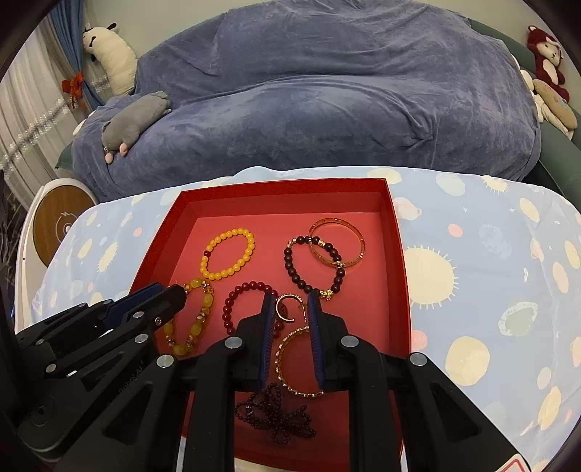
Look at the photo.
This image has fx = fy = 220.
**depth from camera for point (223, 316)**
19.5 cm

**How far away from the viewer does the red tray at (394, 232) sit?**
17.2 cm

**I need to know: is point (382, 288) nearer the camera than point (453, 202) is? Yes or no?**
Yes

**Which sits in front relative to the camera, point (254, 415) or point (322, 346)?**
Point (322, 346)

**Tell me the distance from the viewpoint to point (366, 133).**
60.3 cm

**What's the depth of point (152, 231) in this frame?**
29.9 cm

